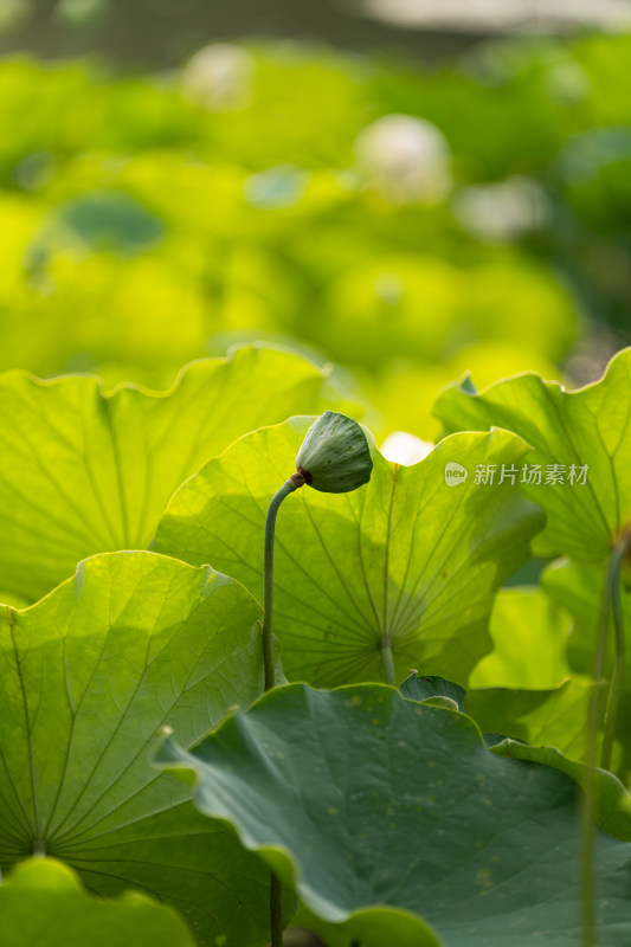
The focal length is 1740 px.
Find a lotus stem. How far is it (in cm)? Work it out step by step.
Pixel: (270, 577)
Opposite edges: (274, 946), (295, 474)
Size in pixels = √((295 − 274)² + (946 − 474)²) = 472 px
Real size ≈ 40.5 cm
Depth = focal length × real size / size in pixels = 1740 × 40.5 / 472 = 149.3 cm
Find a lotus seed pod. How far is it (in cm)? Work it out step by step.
Pixel: (334, 455)
Opposite edges: (333, 411), (336, 493)
Size in pixels = √((336 − 333)² + (493 − 411)²) = 82 px
Real size ≈ 7.0 cm
Depth = focal length × real size / size in pixels = 1740 × 7.0 / 82 = 148.5 cm
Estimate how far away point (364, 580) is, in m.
1.649
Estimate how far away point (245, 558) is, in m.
1.640
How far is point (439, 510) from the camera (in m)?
1.627
